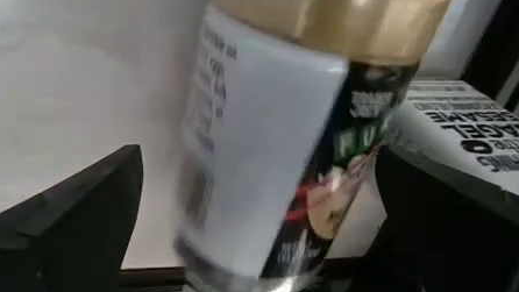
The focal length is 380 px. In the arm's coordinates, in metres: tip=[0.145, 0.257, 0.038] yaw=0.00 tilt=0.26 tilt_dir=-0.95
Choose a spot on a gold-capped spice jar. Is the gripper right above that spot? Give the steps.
Gold-capped spice jar: pixel (296, 106)
Spot straight below the gripper: (262, 160)
Offset right in the image ≈ 0.004 m
Offset up in the image ≈ 0.025 m
Image right, in the arm's axes = (cos(yaw), sin(yaw)) = (cos(0.00), sin(0.00)) = (1.000, 0.000)
Image up, in the arm's axes = (-sin(yaw), cos(yaw)) = (0.000, 1.000)
Move = offset right × image right + offset up × image up = 0.004 × (1.000, 0.000) + 0.025 × (0.000, 1.000) = (0.004, 0.025) m
Target = tip + move = (0.145, 0.257) + (0.004, 0.025) = (0.149, 0.282) m
Length of the move = √(0.004² + 0.025²) = 0.025 m
Lined up (within 0.02 m)? 0.025 ≥ 0.02, so no
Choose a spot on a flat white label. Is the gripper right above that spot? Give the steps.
Flat white label: pixel (486, 143)
Spot straight below the gripper: (262, 160)
Offset right in the image ≈ 0.071 m
Offset up in the image ≈ -0.001 m
Image right, in the arm's axes = (cos(yaw), sin(yaw)) = (cos(0.00), sin(0.00)) = (1.000, 0.000)
Image up, in the arm's axes = (-sin(yaw), cos(yaw)) = (0.000, 1.000)
Move = offset right × image right + offset up × image up = 0.071 × (1.000, 0.000) + (-0.001) × (0.000, 1.000) = (0.071, -0.001) m
Target = tip + move = (0.145, 0.257) + (0.071, -0.001) = (0.216, 0.256) m
Length of the move = √(0.071² + (-0.001)²) = 0.071 m
Lined up (within 0.02 m)? 0.071 ≥ 0.02, so no
